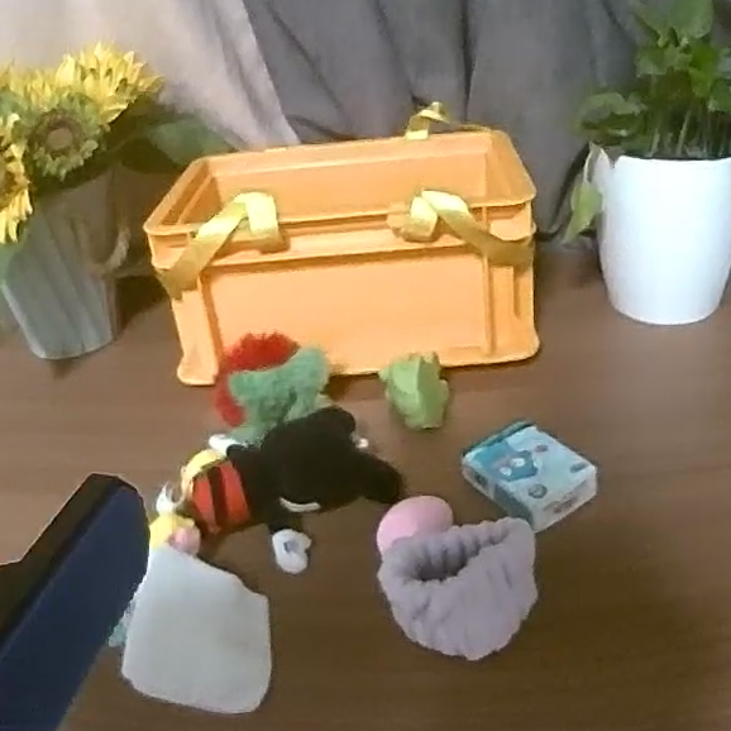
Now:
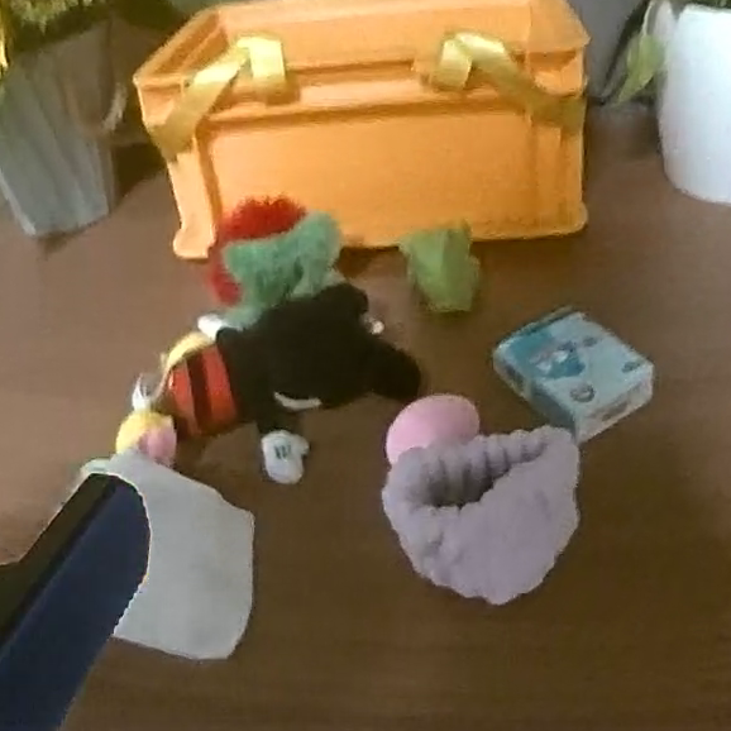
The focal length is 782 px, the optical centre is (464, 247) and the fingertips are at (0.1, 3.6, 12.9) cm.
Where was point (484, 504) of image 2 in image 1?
[461, 578]
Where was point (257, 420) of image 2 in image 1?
[267, 521]
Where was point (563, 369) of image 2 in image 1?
[521, 472]
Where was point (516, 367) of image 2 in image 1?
[481, 472]
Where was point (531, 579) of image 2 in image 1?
[501, 639]
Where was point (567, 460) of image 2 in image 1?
[526, 544]
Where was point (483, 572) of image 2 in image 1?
[463, 631]
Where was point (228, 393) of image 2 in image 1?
[242, 499]
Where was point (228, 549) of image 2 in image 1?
[248, 623]
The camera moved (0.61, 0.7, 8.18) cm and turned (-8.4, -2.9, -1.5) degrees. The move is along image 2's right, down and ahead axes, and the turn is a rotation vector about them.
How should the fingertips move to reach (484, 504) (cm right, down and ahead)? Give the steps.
Same point in image 1: (461, 578)
Lens distortion: too large to triangulate
Estimated depth ≈ 28.6 cm
Right of the camera ≈ 0.8 cm
Down from the camera ≈ 9.8 cm
From the fingertips = (right, down, depth) - fingertips = (0.8, 9.8, 28.6) - (0.1, 3.6, 12.9) = (0.7, 6.2, 15.7) cm
Is that point where the fingertips would close? no
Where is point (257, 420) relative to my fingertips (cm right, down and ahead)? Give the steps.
Same point in image 1: (267, 521)
Lens distortion: too large to triangulate
Estimated depth ≈ 36.9 cm
Right of the camera ≈ -10.2 cm
Down from the camera ≈ 8.5 cm
From the fingertips = (right, down, depth) - fingertips = (-10.2, 8.5, 36.9) - (0.1, 3.6, 12.9) = (-10.3, 4.9, 24.0) cm
Is that point where the fingertips would close? no
